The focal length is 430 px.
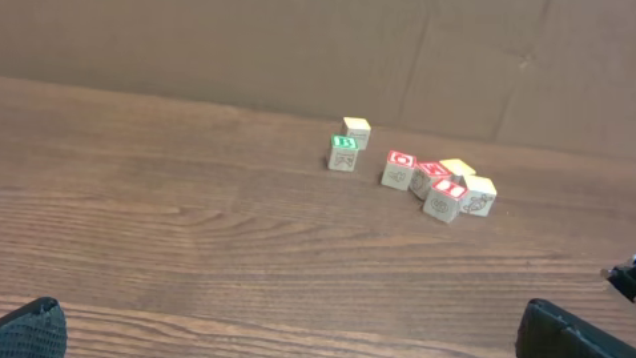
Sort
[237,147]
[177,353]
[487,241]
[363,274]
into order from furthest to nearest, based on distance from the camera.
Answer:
[237,147] → [487,241] → [363,274] → [177,353]

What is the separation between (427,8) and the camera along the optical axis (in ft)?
1.819

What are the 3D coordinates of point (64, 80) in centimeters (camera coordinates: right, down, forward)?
(-36.7, -14.3, 59.4)

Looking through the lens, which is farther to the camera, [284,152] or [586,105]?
[586,105]

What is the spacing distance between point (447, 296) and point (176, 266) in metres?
0.217

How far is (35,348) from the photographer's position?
82mm

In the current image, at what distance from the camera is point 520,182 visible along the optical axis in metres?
0.556

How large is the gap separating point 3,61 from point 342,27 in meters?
0.482

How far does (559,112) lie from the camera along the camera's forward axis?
2.085ft

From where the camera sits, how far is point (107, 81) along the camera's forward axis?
597 millimetres

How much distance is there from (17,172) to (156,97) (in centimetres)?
23.4

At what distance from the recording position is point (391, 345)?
1.000 feet

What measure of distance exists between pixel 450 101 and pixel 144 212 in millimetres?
444

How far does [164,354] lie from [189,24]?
0.437 meters

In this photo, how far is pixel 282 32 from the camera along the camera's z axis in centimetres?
56.6

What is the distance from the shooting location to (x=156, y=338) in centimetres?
27.1

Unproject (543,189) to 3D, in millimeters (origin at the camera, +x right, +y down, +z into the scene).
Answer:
(274, 13, 549)

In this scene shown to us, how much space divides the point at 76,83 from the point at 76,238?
1.180 ft

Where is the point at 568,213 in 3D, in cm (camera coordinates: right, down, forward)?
(28.3, 3.9, 51.0)

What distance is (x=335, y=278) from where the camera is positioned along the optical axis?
351 mm

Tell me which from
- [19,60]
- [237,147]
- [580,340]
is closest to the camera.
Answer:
[580,340]

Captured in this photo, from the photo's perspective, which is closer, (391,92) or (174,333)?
(174,333)
